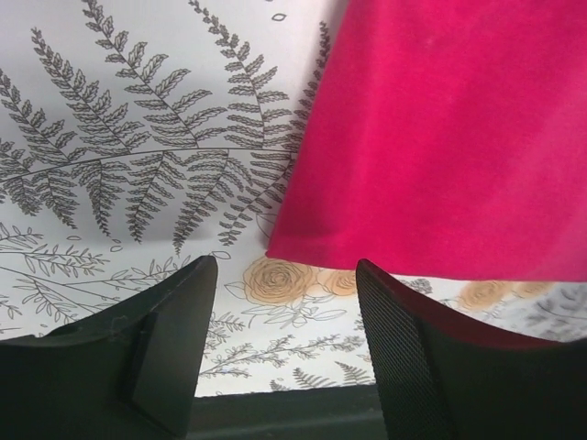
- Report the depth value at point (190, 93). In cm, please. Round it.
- Around 12 cm.
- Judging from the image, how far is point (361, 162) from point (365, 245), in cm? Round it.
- Best guess: 5 cm.
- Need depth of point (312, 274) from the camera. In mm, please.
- Depth: 192 mm.
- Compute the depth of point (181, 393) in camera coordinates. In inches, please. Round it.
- Roughly 4 in from the viewpoint.
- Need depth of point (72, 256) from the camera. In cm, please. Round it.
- Roughly 15 cm from the viewpoint.
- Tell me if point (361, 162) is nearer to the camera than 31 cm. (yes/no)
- Yes.
